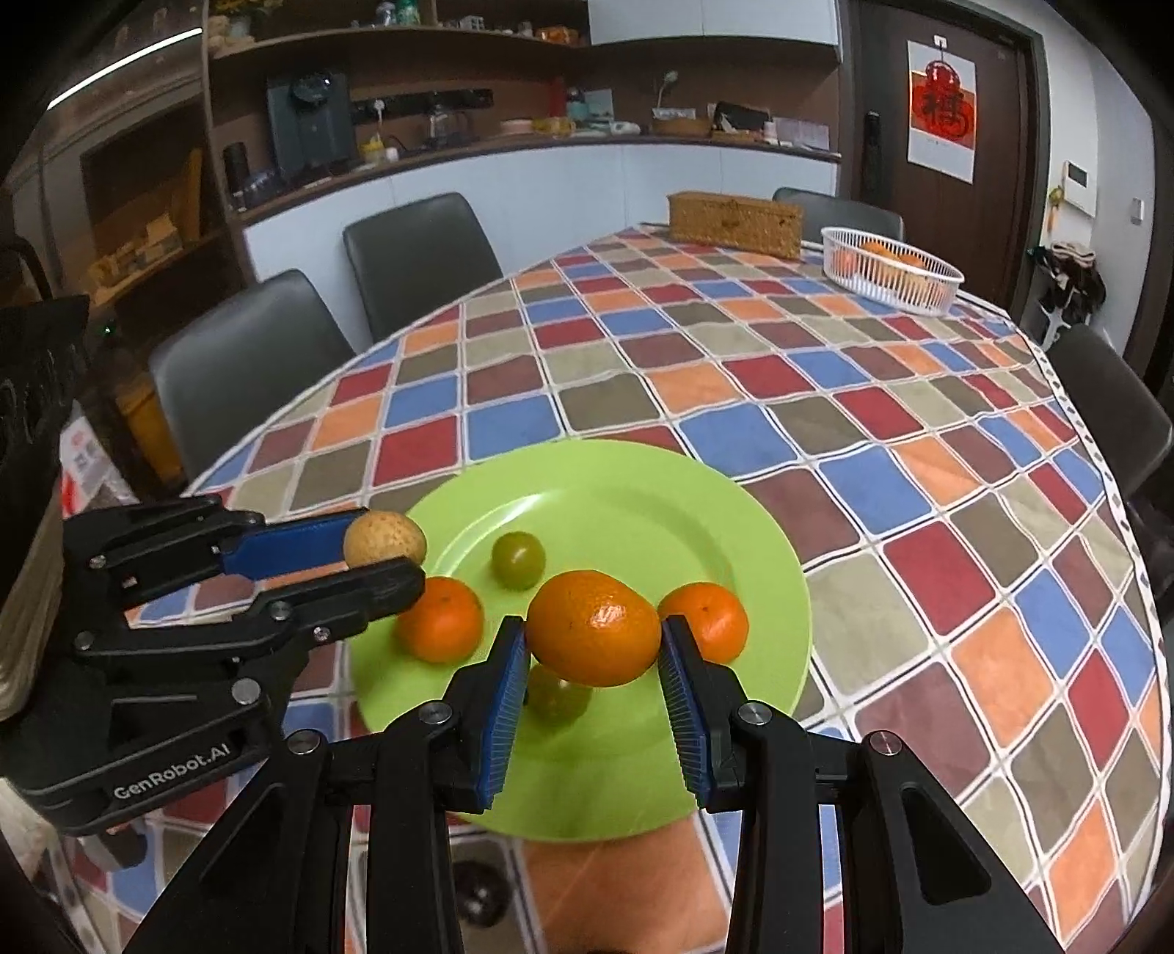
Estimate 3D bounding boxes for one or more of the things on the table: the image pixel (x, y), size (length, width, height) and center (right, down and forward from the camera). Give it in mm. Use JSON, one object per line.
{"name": "dark round fruit", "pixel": [518, 558], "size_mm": [25, 19, 29], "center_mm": [-33, 45, 219]}

